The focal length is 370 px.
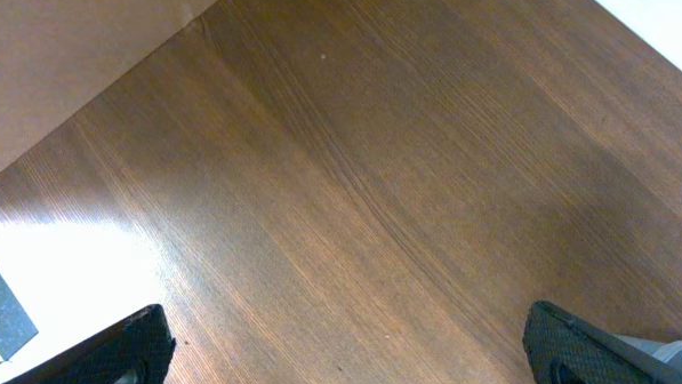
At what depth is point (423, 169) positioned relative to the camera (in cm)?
45.5

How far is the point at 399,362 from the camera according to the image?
16.32 inches

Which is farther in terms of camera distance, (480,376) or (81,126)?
(81,126)

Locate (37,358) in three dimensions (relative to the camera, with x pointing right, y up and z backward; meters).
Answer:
(-0.359, -0.196, -0.445)

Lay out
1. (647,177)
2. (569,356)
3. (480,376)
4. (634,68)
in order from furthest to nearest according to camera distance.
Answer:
1. (634,68)
2. (647,177)
3. (480,376)
4. (569,356)

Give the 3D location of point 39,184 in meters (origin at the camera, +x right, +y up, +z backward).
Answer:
(-0.391, 0.010, -0.488)

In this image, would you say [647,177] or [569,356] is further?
[647,177]

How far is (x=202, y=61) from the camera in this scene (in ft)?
1.661

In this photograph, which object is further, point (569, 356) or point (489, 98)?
point (489, 98)

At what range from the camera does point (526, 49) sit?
1.565 ft

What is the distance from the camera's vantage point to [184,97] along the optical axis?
0.498 meters

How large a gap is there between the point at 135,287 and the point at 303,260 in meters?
0.207

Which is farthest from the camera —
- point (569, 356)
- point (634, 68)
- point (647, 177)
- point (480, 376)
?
point (634, 68)

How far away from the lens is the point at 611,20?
477mm

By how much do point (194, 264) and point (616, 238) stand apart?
503 millimetres

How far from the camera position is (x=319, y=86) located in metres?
0.487

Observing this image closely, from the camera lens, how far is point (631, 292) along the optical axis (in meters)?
0.410

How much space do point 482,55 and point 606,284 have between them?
0.316 metres

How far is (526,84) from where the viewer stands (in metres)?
0.468

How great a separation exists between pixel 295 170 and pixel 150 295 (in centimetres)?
22.9

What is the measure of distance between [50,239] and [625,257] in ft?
2.291

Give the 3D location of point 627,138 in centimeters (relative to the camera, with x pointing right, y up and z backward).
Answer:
(35.6, 6.6, -44.5)

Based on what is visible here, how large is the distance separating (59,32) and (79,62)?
1.78 inches
